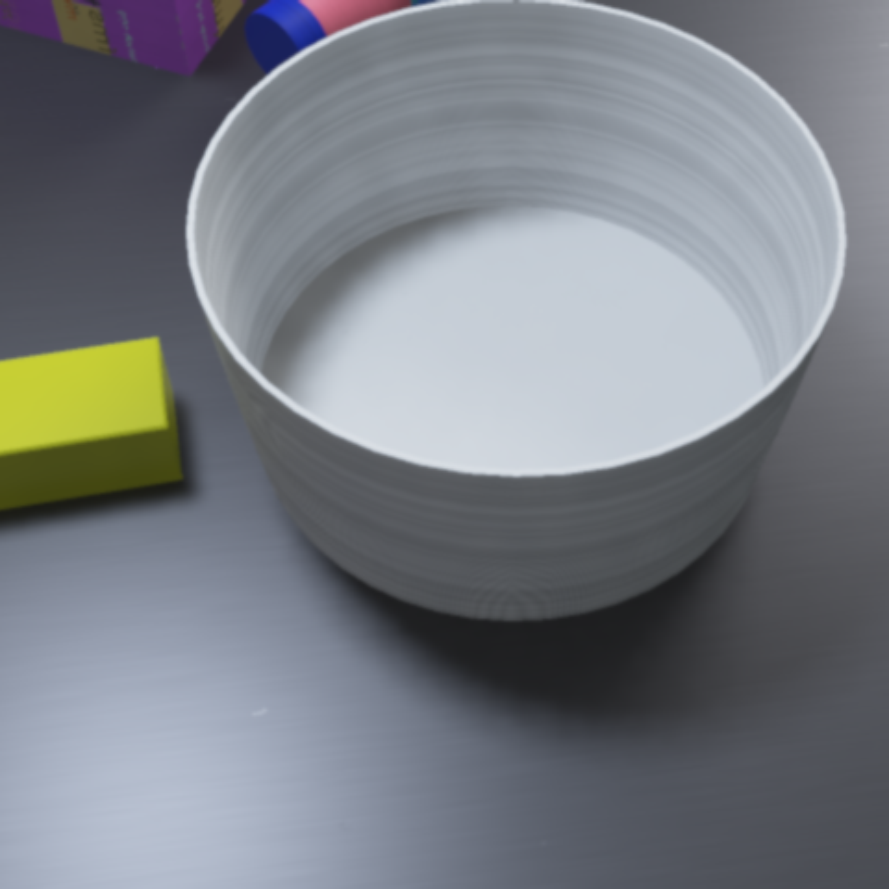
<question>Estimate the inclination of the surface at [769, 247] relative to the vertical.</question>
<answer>about 5 degrees</answer>
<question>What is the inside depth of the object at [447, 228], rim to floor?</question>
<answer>about 7.9cm</answer>
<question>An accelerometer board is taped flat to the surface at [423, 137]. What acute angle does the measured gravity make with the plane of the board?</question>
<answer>about 6 degrees</answer>
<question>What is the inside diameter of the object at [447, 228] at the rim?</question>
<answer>about 17.1cm</answer>
